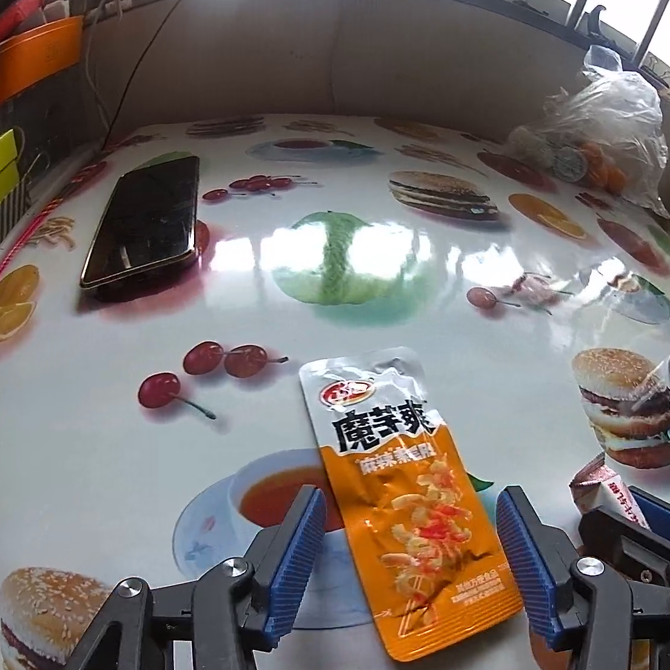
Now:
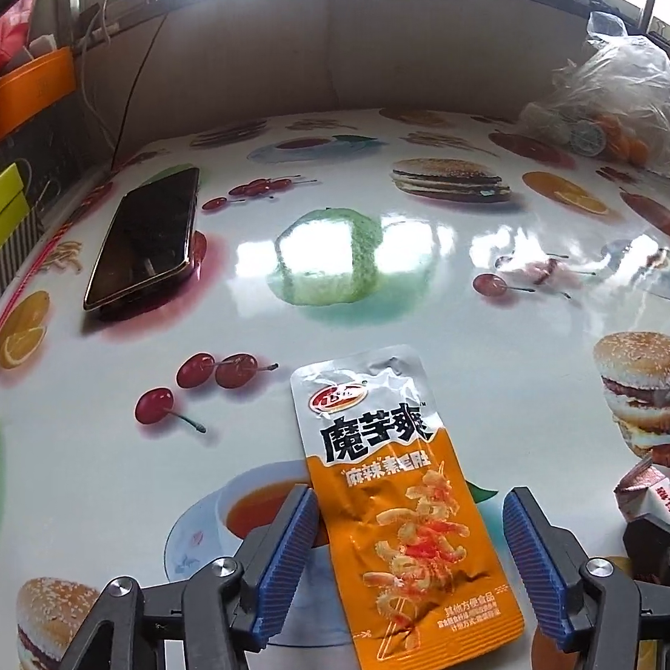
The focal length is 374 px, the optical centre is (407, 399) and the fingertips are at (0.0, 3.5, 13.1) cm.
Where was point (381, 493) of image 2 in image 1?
[394, 480]
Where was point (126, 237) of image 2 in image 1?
[125, 219]
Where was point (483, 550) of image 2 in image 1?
[486, 533]
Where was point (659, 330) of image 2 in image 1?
[628, 347]
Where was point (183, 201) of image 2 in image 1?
[185, 188]
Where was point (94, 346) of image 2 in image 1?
[90, 326]
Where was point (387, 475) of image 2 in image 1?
[398, 464]
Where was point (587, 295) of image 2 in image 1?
[566, 313]
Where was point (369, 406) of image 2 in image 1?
[378, 401]
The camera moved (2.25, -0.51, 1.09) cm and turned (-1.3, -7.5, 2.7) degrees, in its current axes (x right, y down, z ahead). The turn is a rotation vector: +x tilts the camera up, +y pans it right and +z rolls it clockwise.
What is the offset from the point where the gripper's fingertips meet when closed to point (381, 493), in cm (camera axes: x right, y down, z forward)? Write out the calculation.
Match in image 1: (394, 480)
Lens distortion: small
Without the rotation = (394, 480) rotated by (1.3, 7.5, -2.7) degrees = (447, 471)
Disparity in x = 447 - 381 = 66 px
Pixels from centre = 447 - 407 = 40 px
Depth = (focal length * move right - pixels from centre * move ahead) / disparity = (374 * 2.25 - 40 * 1.09) / 66 = (841.5 - 43.6) / 66 = 797.9 / 66 = 12.1 cm
Right of the camera = (x - centre x) * depth / focal length = (381 - 407) * 12.1 / 374 = -0.8 cm
Down from the camera = (y - centre y) * depth / focal length = (493 - 399) * 12.1 / 374 = 3.0 cm
From the fingertips = (right, down, depth) - fingertips = (-0.8, 3.0, 12.1) - (0.0, 3.5, 13.1) = (-0.8, -0.5, -1.0) cm
Between the fingers? yes
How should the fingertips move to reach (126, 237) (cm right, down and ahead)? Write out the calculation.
Match in image 1: (125, 219)
Lens distortion: noticeable, but triangulation still works here
Without the rotation = (125, 219) rotated by (1.3, 7.5, -2.7) degrees = (185, 236)
Disparity in x = 185 - 126 = 59 px
Pixels from centre = 185 - 407 = -222 px
Depth = (focal length * move right - pixels from centre * move ahead) / disparity = (374 * 2.25 - (-222) * 1.09) / 59 = (841.5 - (-241.98)) / 59 = 1083.48 / 59 = 18.4 cm
Right of the camera ≈ -19.3 cm
Down from the camera ≈ -11.1 cm
From the fingertips = (right, down, depth) - fingertips = (-19.3, -11.1, 18.4) - (0.0, 3.5, 13.1) = (-19.3, -14.6, 5.3) cm
Between the fingers? no
